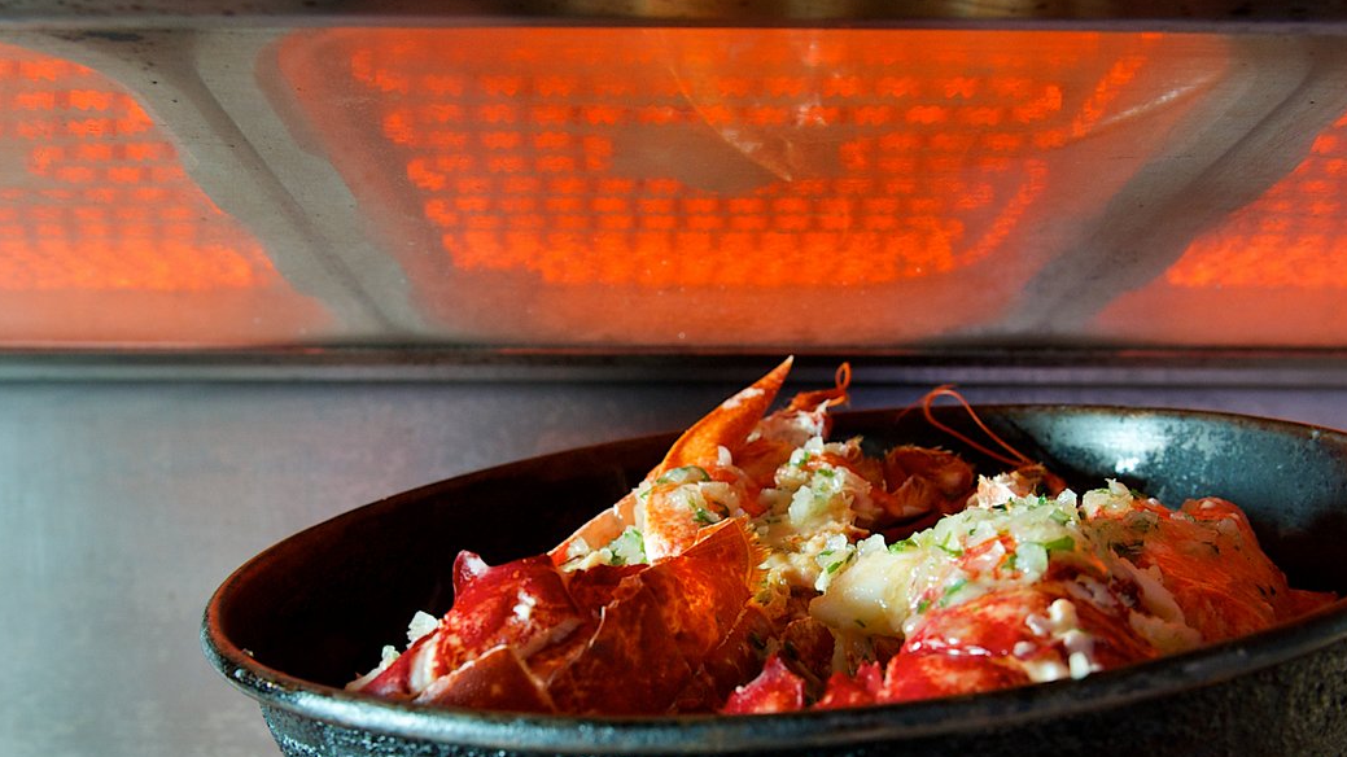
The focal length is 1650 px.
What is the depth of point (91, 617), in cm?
54.7
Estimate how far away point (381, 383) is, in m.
0.547
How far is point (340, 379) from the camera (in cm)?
54.6
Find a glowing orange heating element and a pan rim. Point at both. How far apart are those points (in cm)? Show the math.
Glowing orange heating element: pixel (725, 162), depth ~ 37.7 cm
Pan rim: pixel (852, 721), depth ~ 25.1 cm
Gap across the image ~ 11.7 cm
Depth gap = 37.7 - 25.1 = 12.6 cm
Straight-line distance = sqrt(gap across the image**2 + depth gap**2) = sqrt(11.7**2 + 12.6**2) = 17.2 cm
